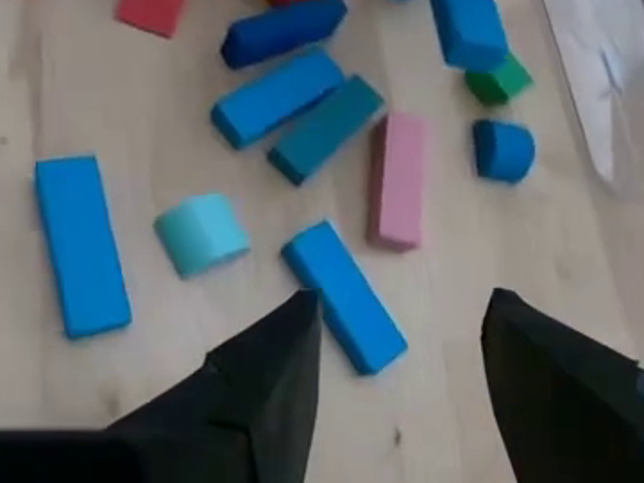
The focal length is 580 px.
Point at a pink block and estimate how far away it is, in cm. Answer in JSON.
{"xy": [399, 131], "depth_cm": 32.8}
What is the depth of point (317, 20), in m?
0.327
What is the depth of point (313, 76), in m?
0.317
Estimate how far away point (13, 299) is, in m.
0.235
